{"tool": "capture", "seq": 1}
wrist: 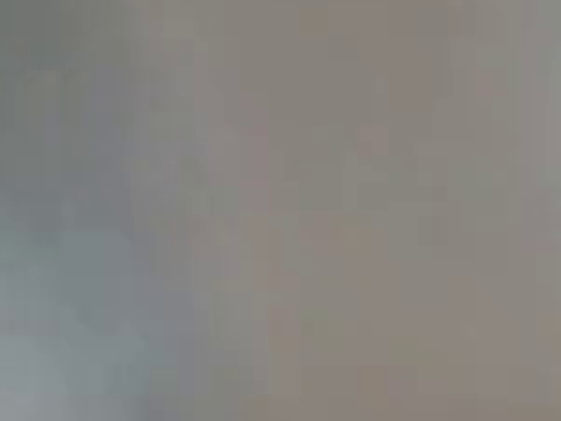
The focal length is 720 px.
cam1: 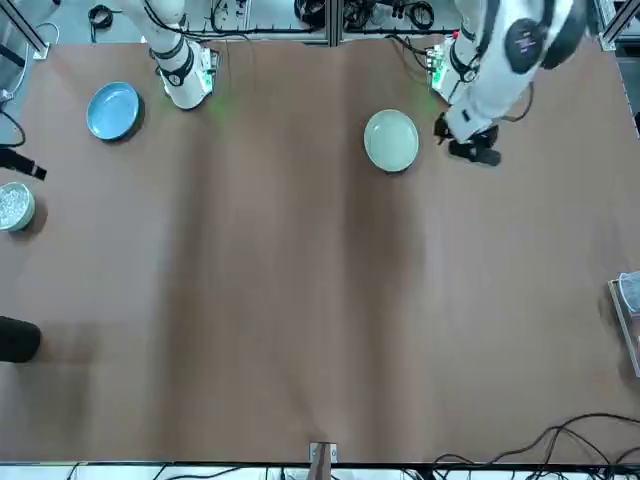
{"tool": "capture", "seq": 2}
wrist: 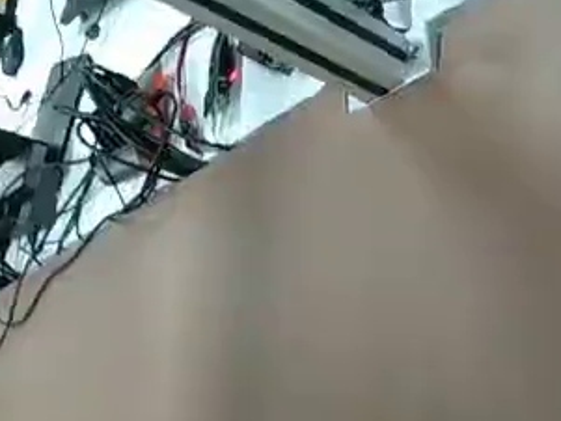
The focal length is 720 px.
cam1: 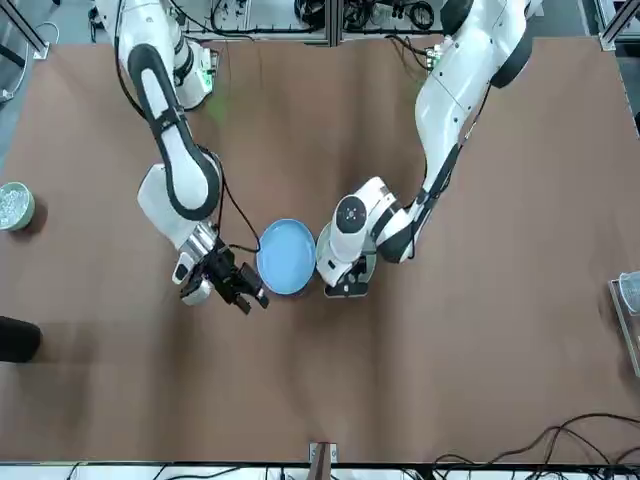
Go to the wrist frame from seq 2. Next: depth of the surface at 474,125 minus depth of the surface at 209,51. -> Around -327 mm.
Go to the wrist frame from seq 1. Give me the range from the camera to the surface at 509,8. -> Around 416 mm.
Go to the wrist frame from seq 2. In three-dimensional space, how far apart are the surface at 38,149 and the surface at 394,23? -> Around 682 mm.
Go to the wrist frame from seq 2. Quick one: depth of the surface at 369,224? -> Around 478 mm.
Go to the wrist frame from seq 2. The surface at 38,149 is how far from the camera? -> Around 1048 mm.
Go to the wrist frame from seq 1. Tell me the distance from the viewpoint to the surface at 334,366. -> Around 516 mm.
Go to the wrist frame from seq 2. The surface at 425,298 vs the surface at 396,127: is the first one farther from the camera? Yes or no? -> No.
